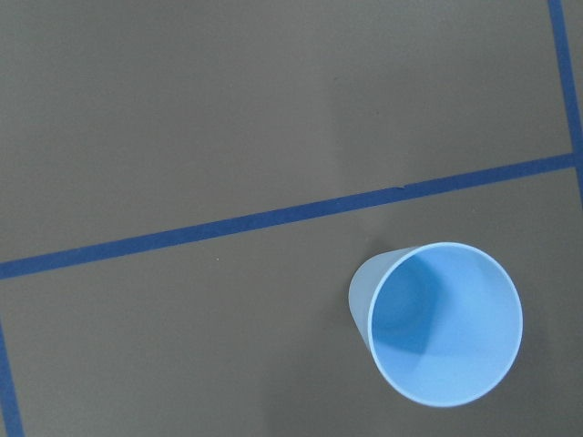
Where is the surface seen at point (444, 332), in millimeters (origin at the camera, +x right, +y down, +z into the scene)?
(90, 66, 248)

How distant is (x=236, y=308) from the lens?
27.1cm

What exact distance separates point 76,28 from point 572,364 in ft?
1.308

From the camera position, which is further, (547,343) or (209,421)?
(547,343)

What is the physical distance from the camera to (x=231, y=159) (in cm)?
26.9

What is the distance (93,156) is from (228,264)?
10.6 cm

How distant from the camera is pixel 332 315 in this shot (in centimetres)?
27.8

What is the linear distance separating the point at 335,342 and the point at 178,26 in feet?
0.741

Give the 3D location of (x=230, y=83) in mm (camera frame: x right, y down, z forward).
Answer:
(-38, -87, 268)

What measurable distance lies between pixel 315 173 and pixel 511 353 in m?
0.150

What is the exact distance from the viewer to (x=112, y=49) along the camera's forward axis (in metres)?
0.261

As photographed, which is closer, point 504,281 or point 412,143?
point 504,281

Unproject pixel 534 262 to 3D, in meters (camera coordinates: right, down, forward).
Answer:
(0.168, 0.029, 0.293)

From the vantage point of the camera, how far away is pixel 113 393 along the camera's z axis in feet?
0.866

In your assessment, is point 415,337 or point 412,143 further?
point 412,143

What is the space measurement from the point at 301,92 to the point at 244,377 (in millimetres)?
188

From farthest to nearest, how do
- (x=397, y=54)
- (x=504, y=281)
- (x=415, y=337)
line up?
(x=397, y=54), (x=415, y=337), (x=504, y=281)

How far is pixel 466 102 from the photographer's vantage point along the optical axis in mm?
286

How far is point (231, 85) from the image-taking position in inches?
10.57

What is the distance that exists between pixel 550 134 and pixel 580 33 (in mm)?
75

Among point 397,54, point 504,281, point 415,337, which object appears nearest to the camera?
point 504,281

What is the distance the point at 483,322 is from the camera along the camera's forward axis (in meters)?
0.229

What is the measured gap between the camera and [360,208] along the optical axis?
27.9cm
